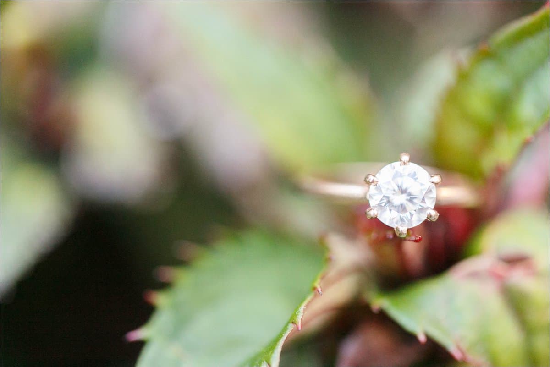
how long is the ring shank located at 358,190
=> 2.0 cm
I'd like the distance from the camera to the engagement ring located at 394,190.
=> 7.8 cm
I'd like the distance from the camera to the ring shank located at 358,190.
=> 8.9 cm
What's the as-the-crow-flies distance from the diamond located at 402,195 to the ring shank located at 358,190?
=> 1.2 cm
